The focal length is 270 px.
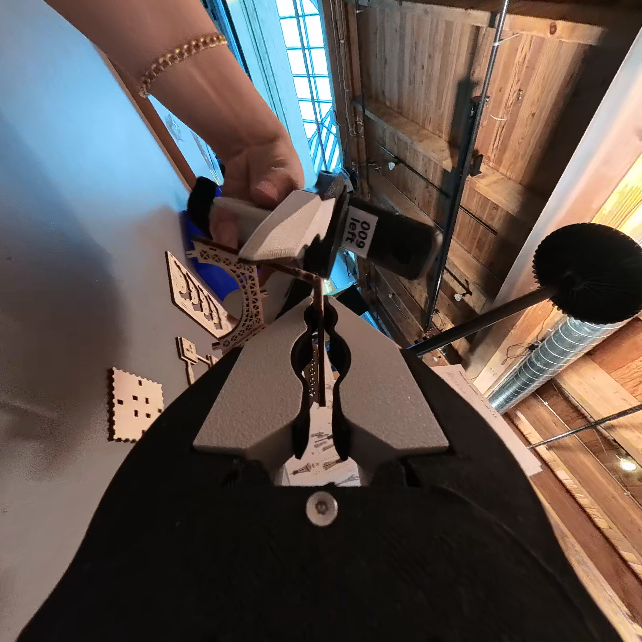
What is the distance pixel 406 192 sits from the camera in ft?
15.868

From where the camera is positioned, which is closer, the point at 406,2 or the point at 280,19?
the point at 406,2

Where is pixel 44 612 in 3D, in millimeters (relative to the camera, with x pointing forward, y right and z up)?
(41, -42, -45)

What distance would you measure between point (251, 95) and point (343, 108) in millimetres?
5936

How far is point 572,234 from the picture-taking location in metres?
1.013

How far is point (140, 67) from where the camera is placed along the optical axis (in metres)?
0.177

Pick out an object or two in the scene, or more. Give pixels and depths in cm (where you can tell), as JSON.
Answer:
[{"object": "square slotted plate", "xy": [135, 404], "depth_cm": 17.9}, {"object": "arch", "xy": [246, 292], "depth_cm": 13.3}, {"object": "printed instruction sheet", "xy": [486, 417]}]

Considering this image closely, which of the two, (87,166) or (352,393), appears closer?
(352,393)

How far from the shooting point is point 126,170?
33.6 centimetres

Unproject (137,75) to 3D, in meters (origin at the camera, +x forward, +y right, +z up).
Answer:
(0.182, -0.124, 0.166)

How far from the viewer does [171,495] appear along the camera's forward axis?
55 millimetres

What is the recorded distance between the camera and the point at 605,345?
2685 mm

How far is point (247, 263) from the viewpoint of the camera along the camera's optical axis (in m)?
0.105

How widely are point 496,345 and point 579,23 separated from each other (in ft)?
9.061

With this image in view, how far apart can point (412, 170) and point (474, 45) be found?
1.784 meters

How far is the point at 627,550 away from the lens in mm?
3299

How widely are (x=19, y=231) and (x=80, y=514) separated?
0.513 ft

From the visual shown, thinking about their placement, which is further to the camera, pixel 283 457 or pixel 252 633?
pixel 283 457
